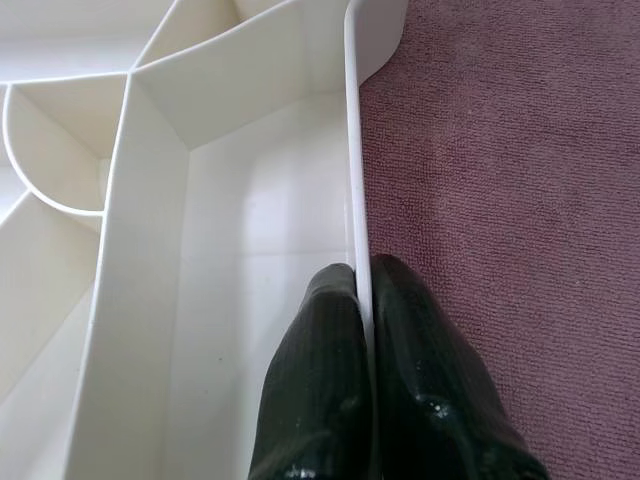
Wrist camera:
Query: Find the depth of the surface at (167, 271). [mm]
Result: about 132 mm
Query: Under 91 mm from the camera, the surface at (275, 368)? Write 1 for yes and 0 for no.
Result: 1
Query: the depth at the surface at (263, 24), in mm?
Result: about 128 mm
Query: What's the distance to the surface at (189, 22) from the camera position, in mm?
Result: about 145 mm
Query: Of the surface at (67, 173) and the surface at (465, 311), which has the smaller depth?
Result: the surface at (465, 311)
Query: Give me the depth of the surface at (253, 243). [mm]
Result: about 140 mm
